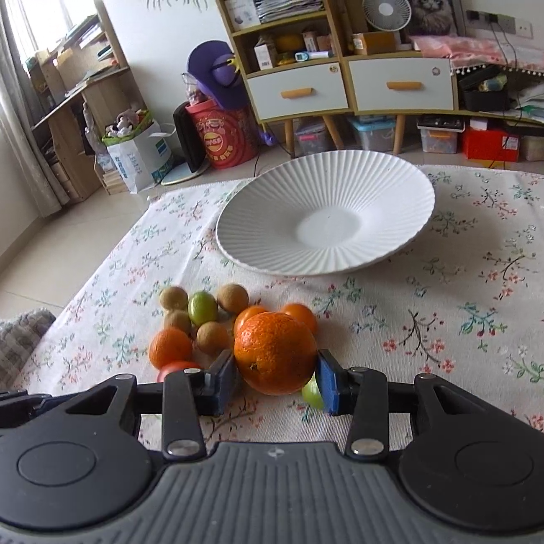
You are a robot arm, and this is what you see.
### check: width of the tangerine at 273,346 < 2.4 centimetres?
no

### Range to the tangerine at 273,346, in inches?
4.8 inches

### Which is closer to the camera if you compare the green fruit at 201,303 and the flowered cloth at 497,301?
the flowered cloth

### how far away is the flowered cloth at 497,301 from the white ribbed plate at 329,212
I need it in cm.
18.9 centimetres

